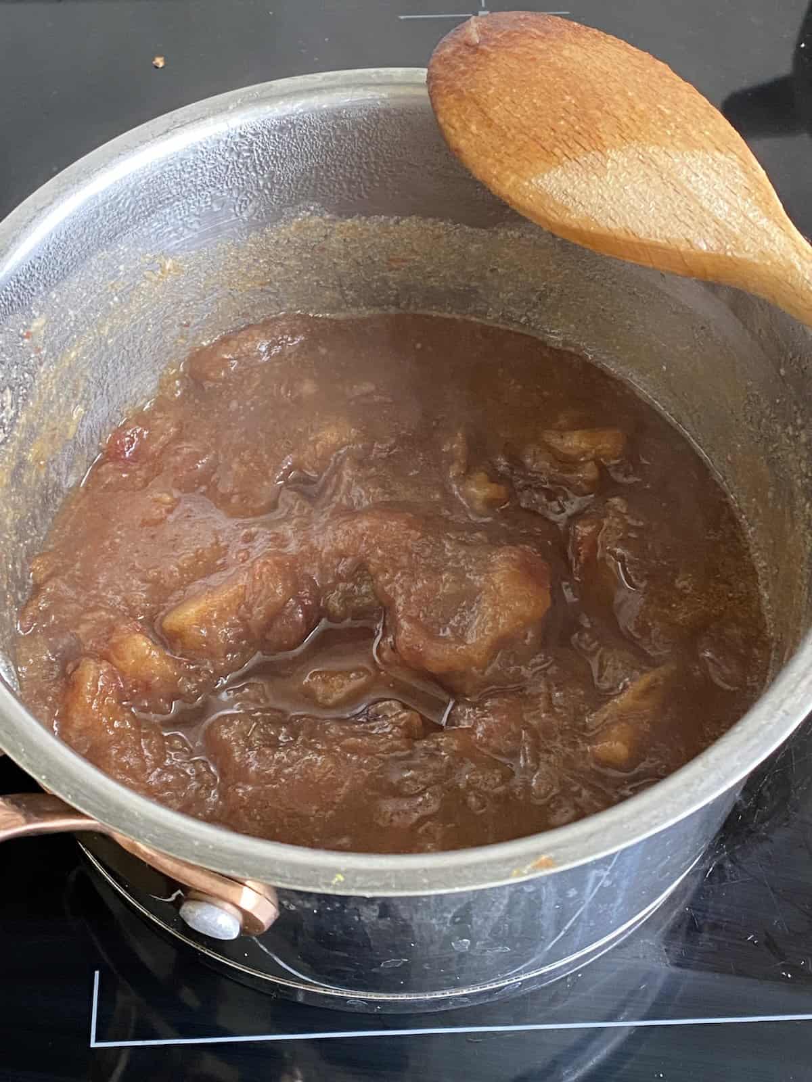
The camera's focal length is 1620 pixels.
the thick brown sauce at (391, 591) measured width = 15.0 cm
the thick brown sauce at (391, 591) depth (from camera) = 33.6 cm
